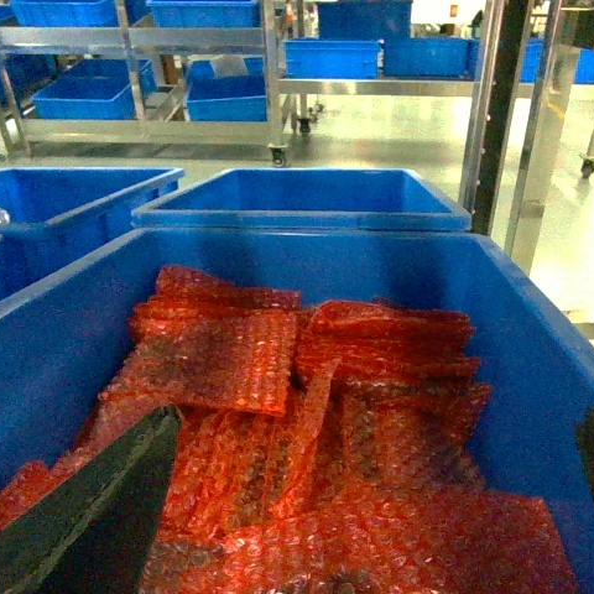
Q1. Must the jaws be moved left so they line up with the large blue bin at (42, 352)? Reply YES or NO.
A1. YES

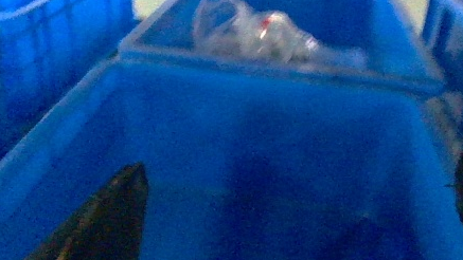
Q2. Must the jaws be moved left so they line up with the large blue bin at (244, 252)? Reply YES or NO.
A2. YES

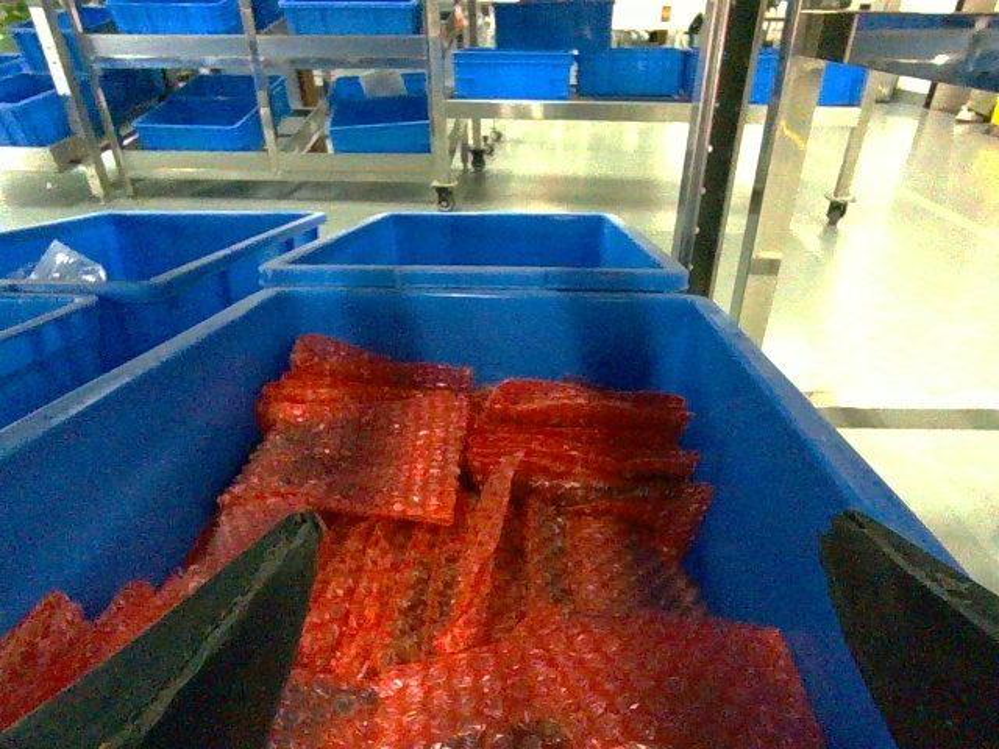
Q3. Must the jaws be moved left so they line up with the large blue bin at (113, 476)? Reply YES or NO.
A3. YES

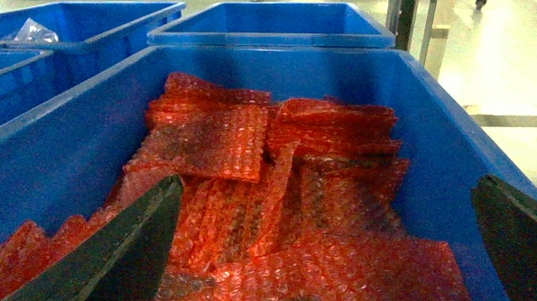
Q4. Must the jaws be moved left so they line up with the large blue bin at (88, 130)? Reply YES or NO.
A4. YES

